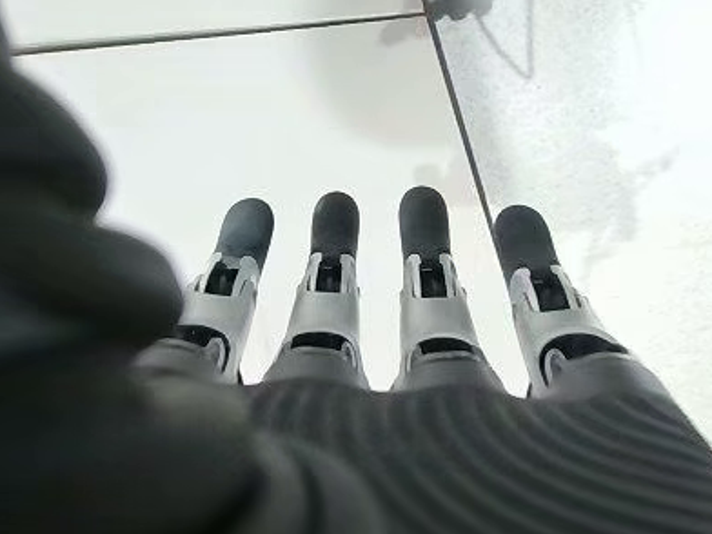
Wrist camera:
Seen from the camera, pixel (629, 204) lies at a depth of 53cm.
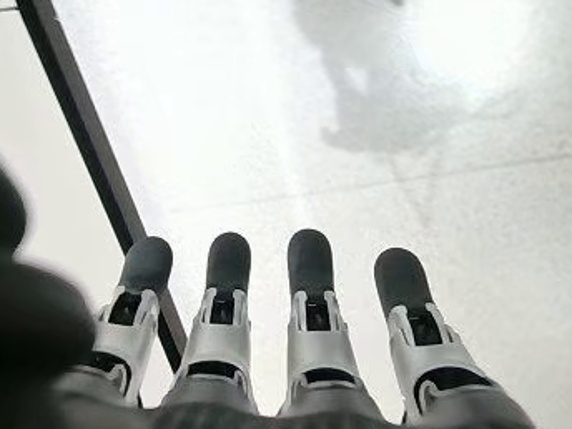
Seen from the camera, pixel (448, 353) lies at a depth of 9cm.
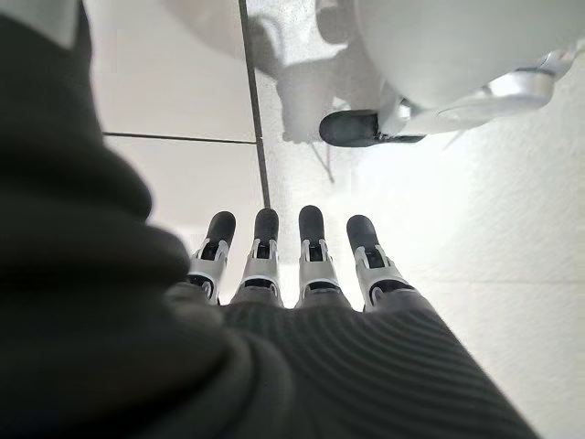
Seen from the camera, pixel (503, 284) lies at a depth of 47cm.
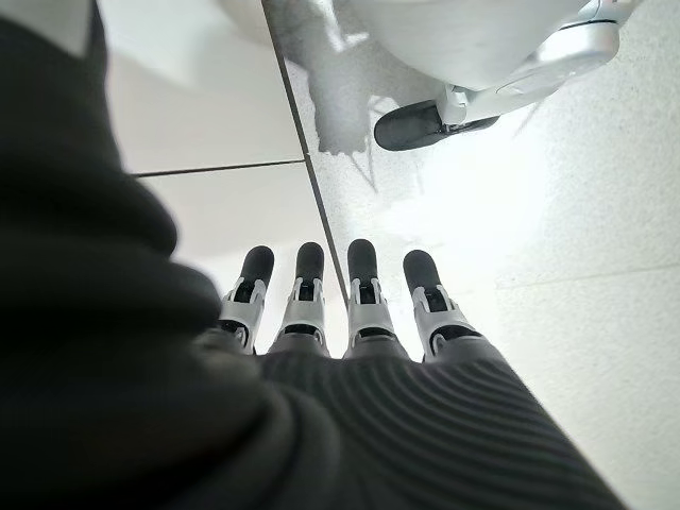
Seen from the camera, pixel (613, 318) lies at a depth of 48cm.
